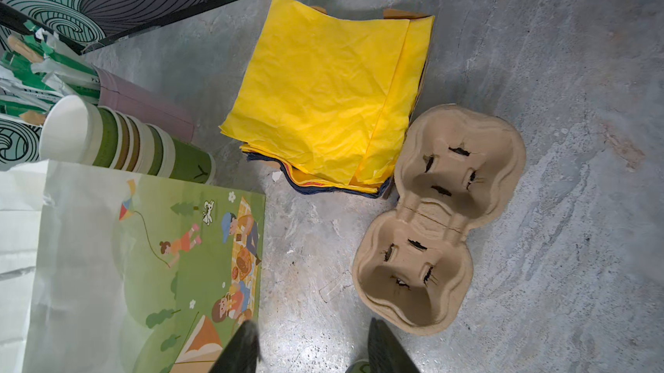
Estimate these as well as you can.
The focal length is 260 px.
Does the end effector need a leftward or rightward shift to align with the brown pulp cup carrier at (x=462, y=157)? right
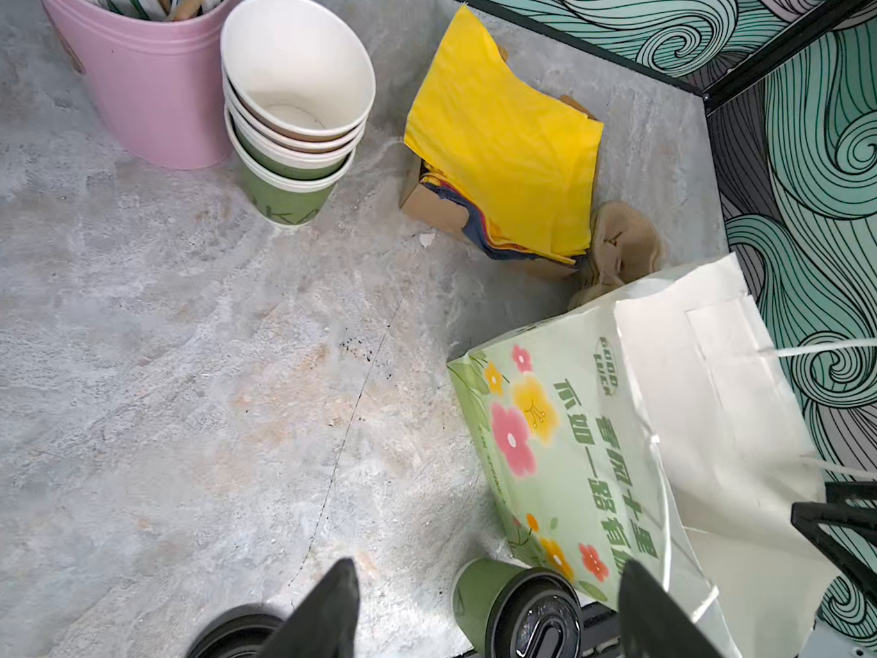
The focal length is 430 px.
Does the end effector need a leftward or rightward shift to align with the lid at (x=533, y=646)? right
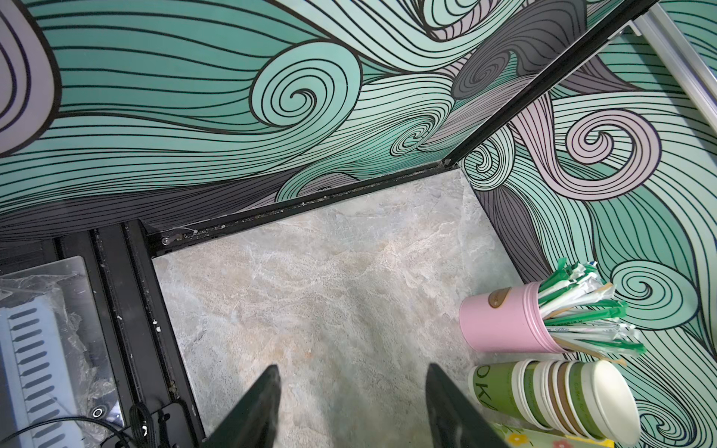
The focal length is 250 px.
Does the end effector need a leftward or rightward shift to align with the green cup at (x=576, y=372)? right
